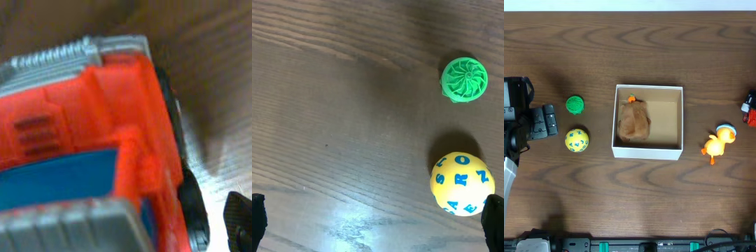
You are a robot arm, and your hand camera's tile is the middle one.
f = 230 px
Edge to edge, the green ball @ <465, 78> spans 0.053 meters.
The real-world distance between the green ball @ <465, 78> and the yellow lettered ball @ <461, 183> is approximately 0.117 meters.
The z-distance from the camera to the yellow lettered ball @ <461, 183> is 0.218 meters.
